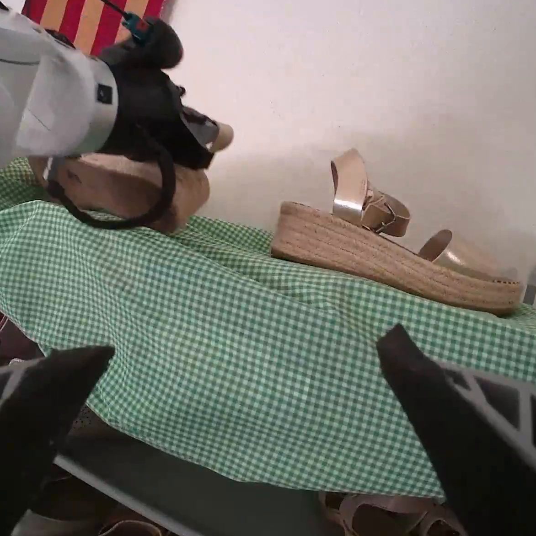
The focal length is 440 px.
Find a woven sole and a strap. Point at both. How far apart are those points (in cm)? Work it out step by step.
Woven sole: at (311, 237), depth ≈ 42.6 cm
Strap: at (360, 205), depth ≈ 40.6 cm
Gap across the image ≈ 5.1 cm
Depth gap = 42.6 − 40.6 = 2.0 cm
Straight-line distance = √(gap across the image² + depth gap²) = √(5.1² + 2.0²) = 5.5 cm
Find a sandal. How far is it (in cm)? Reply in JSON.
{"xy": [449, 271], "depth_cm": 39.9}
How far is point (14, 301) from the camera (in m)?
0.423
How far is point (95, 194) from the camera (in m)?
0.359
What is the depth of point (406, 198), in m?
0.635
